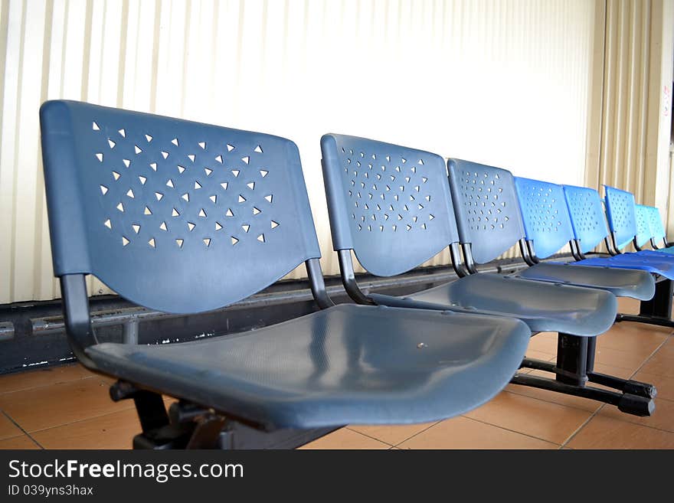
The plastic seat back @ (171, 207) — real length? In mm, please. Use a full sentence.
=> The longest side of the plastic seat back @ (171, 207) is approximately 444 millimetres.
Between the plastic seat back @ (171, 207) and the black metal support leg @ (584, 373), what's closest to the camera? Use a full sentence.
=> Of the plastic seat back @ (171, 207) and the black metal support leg @ (584, 373), the one in front from the camera's view is the plastic seat back.
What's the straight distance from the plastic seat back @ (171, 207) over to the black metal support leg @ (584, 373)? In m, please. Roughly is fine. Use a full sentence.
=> The distance from the plastic seat back @ (171, 207) to the black metal support leg @ (584, 373) is 1.17 metres.
